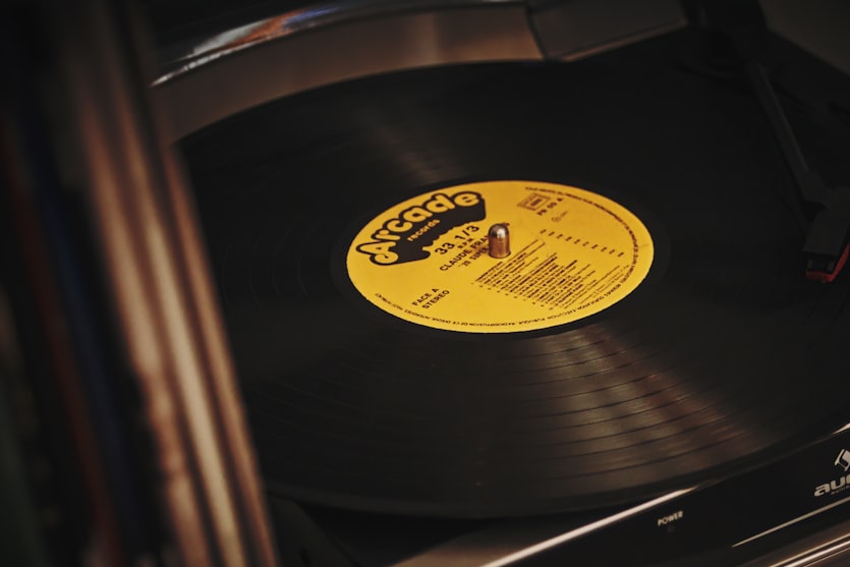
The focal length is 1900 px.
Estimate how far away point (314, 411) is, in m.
0.556
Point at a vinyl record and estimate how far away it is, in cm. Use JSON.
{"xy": [531, 357], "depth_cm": 57.4}
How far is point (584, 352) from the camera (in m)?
0.575
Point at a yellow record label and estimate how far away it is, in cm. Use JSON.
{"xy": [511, 285], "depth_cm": 61.9}
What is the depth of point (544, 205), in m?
0.665
